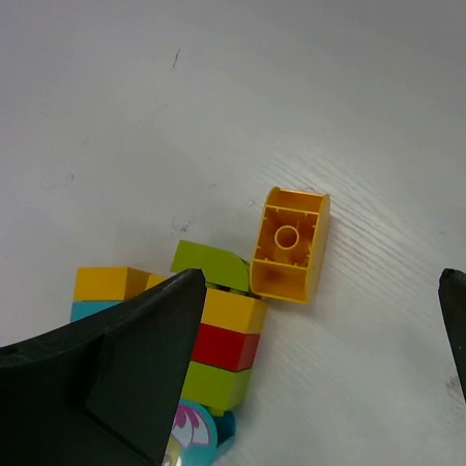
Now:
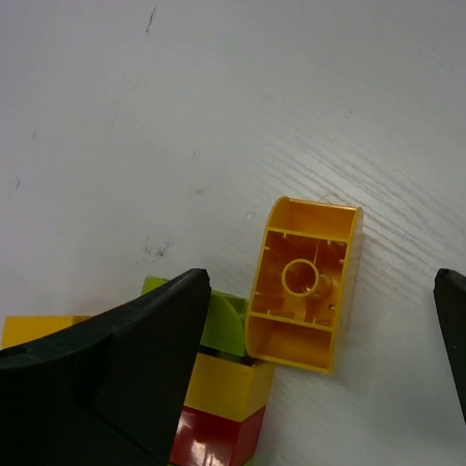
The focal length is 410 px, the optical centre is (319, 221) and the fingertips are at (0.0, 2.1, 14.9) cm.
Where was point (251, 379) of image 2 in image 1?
[253, 305]
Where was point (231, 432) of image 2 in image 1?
[239, 341]
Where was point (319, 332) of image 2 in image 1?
[299, 273]
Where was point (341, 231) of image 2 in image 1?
[314, 208]
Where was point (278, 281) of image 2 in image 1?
[272, 239]
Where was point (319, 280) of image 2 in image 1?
[299, 238]
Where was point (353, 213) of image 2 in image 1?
[322, 198]
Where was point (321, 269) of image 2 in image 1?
[301, 232]
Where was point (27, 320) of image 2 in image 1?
[94, 270]
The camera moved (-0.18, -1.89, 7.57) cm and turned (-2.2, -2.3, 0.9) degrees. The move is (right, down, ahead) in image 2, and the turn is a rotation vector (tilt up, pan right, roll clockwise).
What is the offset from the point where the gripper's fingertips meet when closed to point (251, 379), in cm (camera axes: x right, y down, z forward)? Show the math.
Match in image 1: (253, 305)
Lens distortion: small
Corrected for the turn = (253, 305) rotated by (2.2, 2.3, -0.9) degrees = (271, 289)
Parallax in y = 289 - 379 = -90 px
Pixels from centre = 289 - 221 = 68 px
Depth = (focal length * move down - pixels from centre * move ahead) / parallax = (410 * (-1.89) - 68 * 7.57) / (-90) = (-774.9 - 514.76) / (-90) = -1289.66 / (-90) = 14.3 cm
Right of the camera = (x - centre x) * depth / focal length = (251 - 319) * 14.3 / 410 = -2.4 cm
Down from the camera = (y - centre y) * depth / focal length = (379 - 221) * 14.3 / 410 = 5.5 cm
Offset = (right, down, depth) - fingertips = (-2.4, 5.5, 14.3) - (0.0, 2.1, 14.9) = (-2.4, 3.4, -0.6) cm
Between the fingers? maybe
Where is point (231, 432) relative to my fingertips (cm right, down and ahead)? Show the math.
Match in image 1: (239, 341)
Lens distortion: small
Corrected for the turn = (239, 341) rotated by (2.2, 2.3, -0.9) degrees = (258, 324)
Parallax in y = 324 - 432 = -108 px
Pixels from centre = 324 - 221 = 103 px
Depth = (focal length * move down - pixels from centre * move ahead) / parallax = (410 * (-1.89) - 103 * 7.57) / (-108) = (-774.9 - 779.71) / (-108) = -1554.61 / (-108) = 14.4 cm
Right of the camera = (x - centre x) * depth / focal length = (231 - 319) * 14.4 / 410 = -3.1 cm
Down from the camera = (y - centre y) * depth / focal length = (432 - 221) * 14.4 / 410 = 7.4 cm
Offset = (right, down, depth) - fingertips = (-3.1, 7.4, 14.4) - (0.0, 2.1, 14.9) = (-3.1, 5.3, -0.5) cm
Between the fingers? no
